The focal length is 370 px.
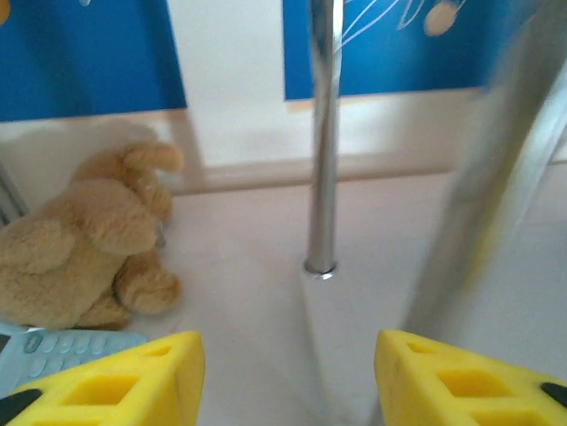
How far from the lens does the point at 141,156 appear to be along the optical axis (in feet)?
1.31

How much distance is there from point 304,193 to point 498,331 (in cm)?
31.0

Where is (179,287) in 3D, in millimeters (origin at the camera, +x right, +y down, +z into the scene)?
(-105, 75, 366)

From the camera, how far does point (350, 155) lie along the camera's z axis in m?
0.54

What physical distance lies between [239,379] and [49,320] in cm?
17.6

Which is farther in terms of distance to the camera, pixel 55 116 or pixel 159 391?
pixel 55 116

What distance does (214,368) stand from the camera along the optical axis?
32.5 centimetres

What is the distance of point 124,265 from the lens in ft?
1.19

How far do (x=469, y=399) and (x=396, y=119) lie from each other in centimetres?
49.4

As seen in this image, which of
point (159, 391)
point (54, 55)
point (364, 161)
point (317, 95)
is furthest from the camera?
point (364, 161)

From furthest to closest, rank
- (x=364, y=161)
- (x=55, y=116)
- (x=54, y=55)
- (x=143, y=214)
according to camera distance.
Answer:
1. (x=364, y=161)
2. (x=55, y=116)
3. (x=54, y=55)
4. (x=143, y=214)

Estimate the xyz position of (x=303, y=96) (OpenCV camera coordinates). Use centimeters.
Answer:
(2.5, -15.0, 47.1)

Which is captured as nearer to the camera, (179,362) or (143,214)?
(179,362)

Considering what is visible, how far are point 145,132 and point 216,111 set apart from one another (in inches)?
3.84

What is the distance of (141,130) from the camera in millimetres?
473

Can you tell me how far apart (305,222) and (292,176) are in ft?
0.31

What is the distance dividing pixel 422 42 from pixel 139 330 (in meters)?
0.46

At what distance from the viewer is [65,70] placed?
0.42 m

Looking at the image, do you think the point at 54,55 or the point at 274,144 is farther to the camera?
the point at 274,144

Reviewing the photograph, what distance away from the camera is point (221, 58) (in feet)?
1.41

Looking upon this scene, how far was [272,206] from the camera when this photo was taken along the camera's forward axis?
0.51 metres

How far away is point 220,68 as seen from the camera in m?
0.44

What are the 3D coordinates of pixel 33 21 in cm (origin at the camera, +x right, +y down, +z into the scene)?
(-26.6, -20.2, 38.4)
